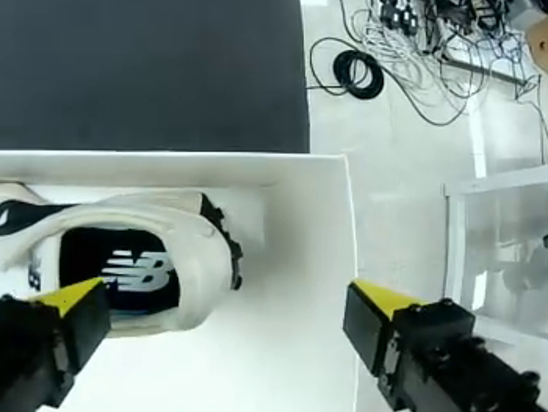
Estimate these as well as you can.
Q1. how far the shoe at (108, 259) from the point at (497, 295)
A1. 65.7 inches

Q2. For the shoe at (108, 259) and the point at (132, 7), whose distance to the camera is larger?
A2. the point at (132, 7)

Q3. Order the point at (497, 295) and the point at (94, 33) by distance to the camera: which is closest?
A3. the point at (94, 33)

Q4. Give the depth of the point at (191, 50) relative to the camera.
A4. 9.9 inches

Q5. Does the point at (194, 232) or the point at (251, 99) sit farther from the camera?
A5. the point at (251, 99)

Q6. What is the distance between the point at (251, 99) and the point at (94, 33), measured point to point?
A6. 6.1 inches

